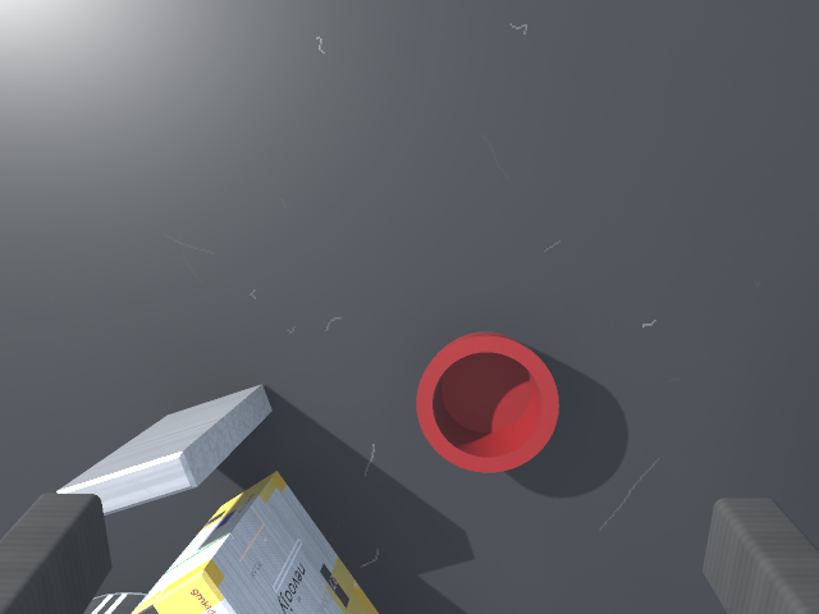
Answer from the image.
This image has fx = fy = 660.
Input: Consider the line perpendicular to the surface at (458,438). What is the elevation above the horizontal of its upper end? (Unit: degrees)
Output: 7 degrees
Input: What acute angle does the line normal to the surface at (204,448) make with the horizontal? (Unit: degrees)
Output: 0 degrees
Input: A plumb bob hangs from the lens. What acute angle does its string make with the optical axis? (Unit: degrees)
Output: 10 degrees
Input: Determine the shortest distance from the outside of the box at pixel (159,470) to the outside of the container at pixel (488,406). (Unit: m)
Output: 0.042 metres
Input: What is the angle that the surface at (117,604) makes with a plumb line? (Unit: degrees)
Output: 0 degrees
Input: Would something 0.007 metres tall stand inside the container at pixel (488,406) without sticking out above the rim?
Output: yes
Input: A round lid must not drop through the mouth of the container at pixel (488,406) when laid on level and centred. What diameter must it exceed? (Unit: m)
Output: 0.026 metres
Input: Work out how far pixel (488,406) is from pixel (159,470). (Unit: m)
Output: 0.081 metres
